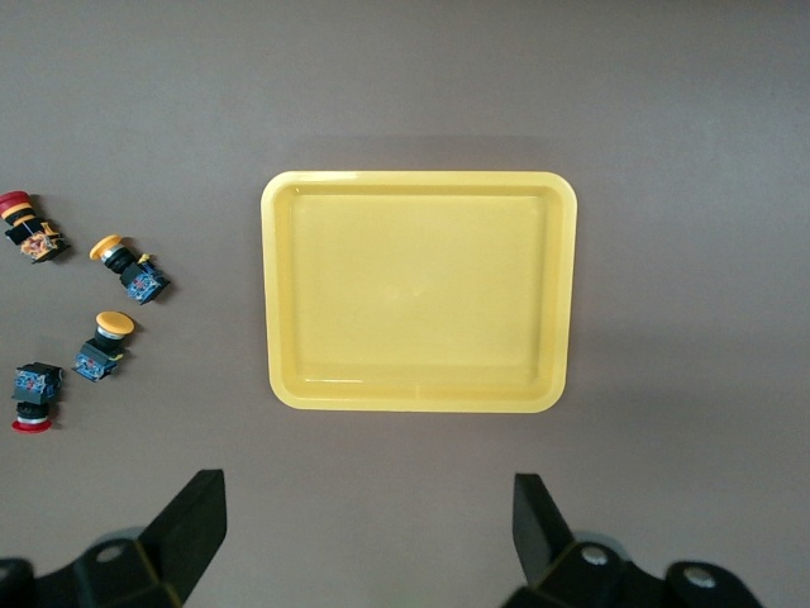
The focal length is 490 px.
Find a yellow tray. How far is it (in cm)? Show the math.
Position in the image: (418, 285)
Opposite edges: (267, 290), (570, 292)
Size in pixels = √((570 - 267)² + (292 - 290)²) = 303 px
Actual size ≈ 33.2 cm
Distance = focal length × actual size / size in pixels = 490 × 33.2 / 303 = 53.7 cm
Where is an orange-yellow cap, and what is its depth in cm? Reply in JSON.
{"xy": [117, 323], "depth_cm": 55.5}
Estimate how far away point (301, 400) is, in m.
0.561
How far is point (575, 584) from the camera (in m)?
0.096
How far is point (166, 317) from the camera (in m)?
0.577
